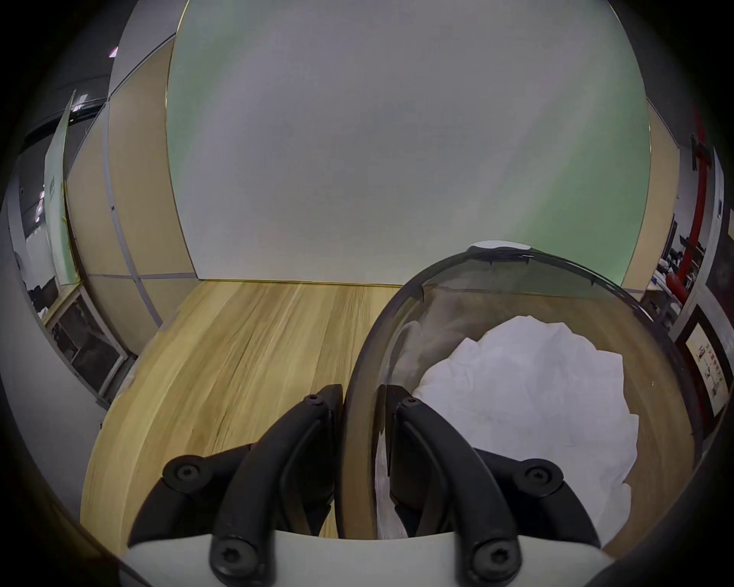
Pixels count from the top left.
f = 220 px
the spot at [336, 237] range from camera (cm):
36
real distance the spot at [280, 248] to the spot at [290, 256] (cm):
2
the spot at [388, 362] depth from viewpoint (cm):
12
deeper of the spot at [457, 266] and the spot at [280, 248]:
spot at [280, 248]
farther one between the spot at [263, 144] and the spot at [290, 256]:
spot at [290, 256]
